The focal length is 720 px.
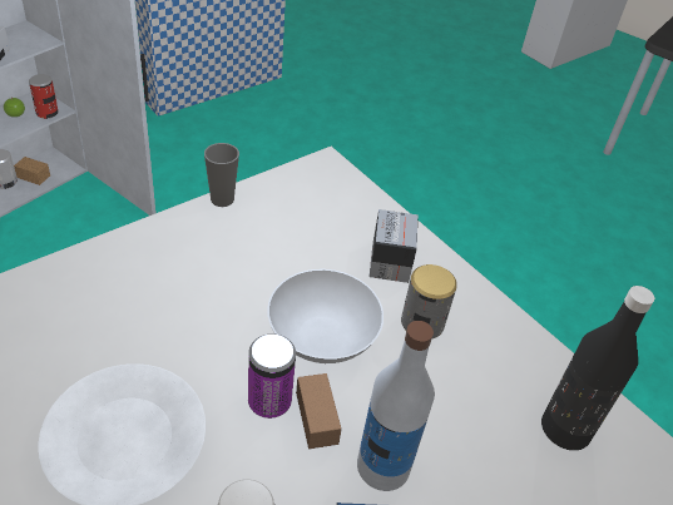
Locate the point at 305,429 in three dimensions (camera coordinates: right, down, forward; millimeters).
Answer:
(-46, 255, 1049)

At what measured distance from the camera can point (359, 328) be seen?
1186 mm

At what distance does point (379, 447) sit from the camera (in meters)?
0.938

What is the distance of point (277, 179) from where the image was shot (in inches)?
57.51

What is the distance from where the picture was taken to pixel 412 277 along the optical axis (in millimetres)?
1148

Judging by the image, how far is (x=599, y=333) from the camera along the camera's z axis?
95.4 cm

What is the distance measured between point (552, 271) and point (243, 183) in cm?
118.8

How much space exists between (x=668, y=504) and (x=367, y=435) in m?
0.448

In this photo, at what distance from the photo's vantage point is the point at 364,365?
115.2 cm

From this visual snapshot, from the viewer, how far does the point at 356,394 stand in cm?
111.2

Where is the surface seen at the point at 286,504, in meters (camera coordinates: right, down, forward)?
(-0.068, 0.338, 0.977)

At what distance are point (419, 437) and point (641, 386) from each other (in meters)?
1.256

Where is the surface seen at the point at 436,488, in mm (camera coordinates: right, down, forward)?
(139, 327, 1016)

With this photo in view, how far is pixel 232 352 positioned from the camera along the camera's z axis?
1144mm

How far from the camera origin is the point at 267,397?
40.38 inches
